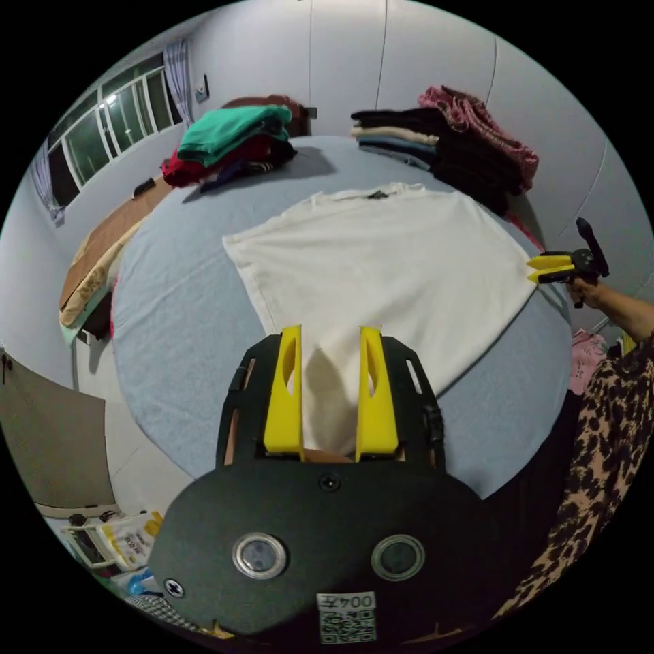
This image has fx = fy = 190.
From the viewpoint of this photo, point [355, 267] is 9.1 inches away.
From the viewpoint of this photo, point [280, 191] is 13.4 inches away.
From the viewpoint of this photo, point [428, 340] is 7.6 inches away.
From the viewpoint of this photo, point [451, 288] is 8.9 inches away.
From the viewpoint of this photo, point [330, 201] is 12.3 inches away.
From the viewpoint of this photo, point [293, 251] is 9.4 inches away.
